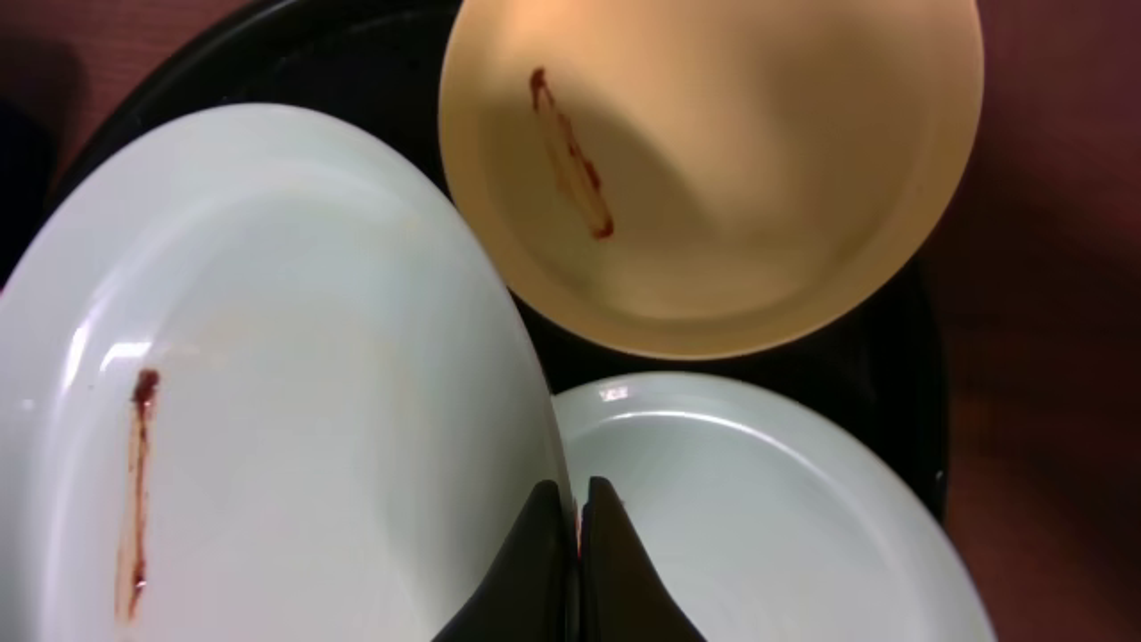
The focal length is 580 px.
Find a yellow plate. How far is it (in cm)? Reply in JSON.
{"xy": [706, 150], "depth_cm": 22.6}
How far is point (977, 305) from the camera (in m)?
0.220
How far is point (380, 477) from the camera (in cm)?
13.0
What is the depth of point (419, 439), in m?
0.127
